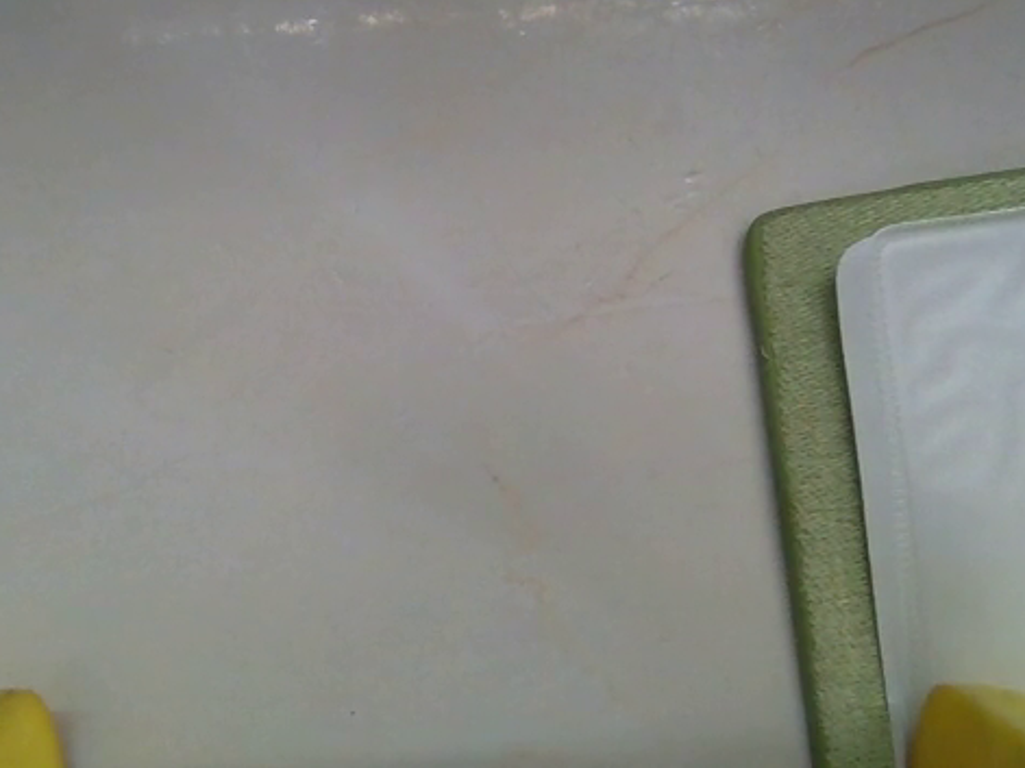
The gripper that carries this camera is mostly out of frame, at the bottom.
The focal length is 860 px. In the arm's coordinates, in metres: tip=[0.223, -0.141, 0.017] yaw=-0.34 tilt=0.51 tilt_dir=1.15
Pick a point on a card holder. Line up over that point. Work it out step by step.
Card holder: at (810, 547)
Spot straight below the gripper: (481, 720)
Error right in the image ≈ 0.038 m
Error up in the image ≈ 0.020 m
Image right, in the arm's axes = (cos(yaw), sin(yaw)) = (cos(-0.34), sin(-0.34)) = (0.943, -0.333)
Image up, in the arm's axes = (-sin(yaw), cos(yaw)) = (0.333, 0.943)
Move = error right × image right + error up × image up = 0.038 × (0.943, -0.333) + 0.020 × (0.333, 0.943) = (0.042, 0.006) m
Target = tip + move = (0.223, -0.141) + (0.042, 0.006) = (0.265, -0.135) m
Length of the move = √(0.042² + 0.006²) = 0.042 m
Lined up to begin with (within 0.02 m)? 0.042 ≥ 0.02, so no
